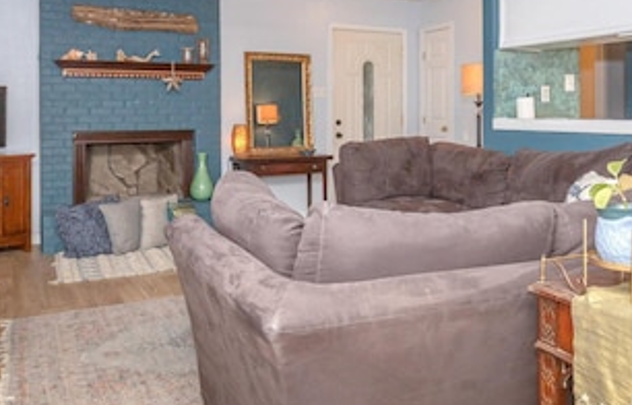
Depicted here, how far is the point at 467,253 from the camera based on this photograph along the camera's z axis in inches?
68.6

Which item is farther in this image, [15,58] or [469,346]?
[15,58]

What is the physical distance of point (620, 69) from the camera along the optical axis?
637 centimetres

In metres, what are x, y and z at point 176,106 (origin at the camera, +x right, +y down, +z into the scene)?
(-1.38, -0.97, 6.46)

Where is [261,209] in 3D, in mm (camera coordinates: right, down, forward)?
(-148, 16, 1797)

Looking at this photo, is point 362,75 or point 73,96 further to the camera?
point 362,75

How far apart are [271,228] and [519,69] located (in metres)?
3.77

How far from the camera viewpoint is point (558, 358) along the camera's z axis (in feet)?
4.90

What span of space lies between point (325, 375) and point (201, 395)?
137 centimetres

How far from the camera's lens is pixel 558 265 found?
173cm

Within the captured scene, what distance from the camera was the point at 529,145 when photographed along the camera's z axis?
15.6 ft

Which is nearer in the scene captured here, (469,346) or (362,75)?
(469,346)

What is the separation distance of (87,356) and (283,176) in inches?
160

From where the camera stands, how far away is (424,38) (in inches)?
306

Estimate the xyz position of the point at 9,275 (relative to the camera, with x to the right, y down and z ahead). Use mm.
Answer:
(-2281, 531, 5001)

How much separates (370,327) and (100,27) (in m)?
5.37

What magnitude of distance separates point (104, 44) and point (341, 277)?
205 inches

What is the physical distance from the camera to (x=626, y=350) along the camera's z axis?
128cm

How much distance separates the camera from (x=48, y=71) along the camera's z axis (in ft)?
19.4

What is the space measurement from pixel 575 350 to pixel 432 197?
3885 millimetres

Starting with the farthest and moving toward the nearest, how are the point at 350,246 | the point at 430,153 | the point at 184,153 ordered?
1. the point at 184,153
2. the point at 430,153
3. the point at 350,246

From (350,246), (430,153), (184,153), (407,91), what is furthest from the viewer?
(407,91)

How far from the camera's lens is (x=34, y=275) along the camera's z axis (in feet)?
16.4
